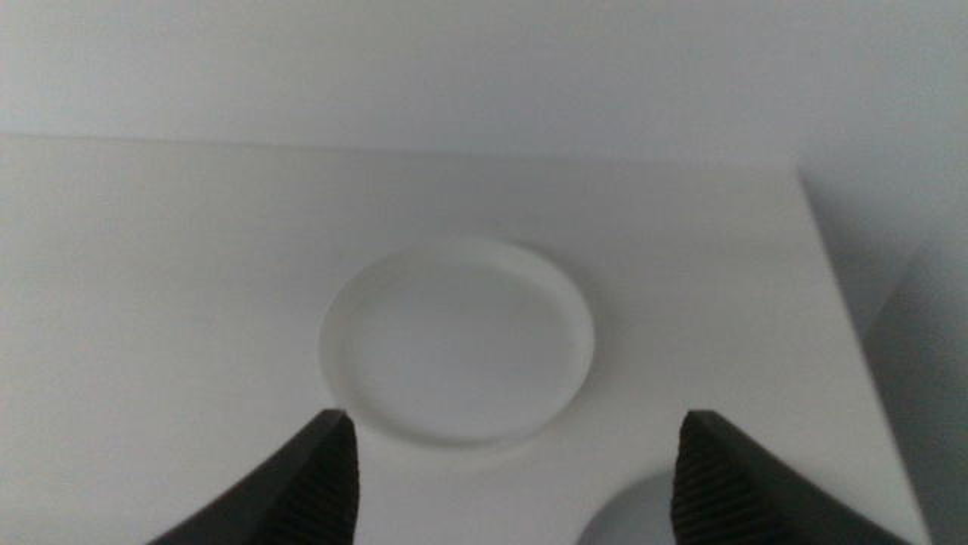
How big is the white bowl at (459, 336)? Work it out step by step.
Actual span ≈ 18.5 cm
Edge pixels: (321, 342), (595, 342)
Apparent span = 595 - 321 = 274 px
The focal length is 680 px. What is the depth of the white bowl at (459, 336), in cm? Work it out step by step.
Depth = focal length * actual span / apparent span = 680 * 18.5 / 274 = 45.9 cm
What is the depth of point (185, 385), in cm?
45.5
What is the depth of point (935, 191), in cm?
60.2
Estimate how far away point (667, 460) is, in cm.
40.5
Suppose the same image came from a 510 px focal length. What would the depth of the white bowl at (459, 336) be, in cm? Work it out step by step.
Depth = focal length * actual span / apparent span = 510 * 18.5 / 274 = 34.4 cm
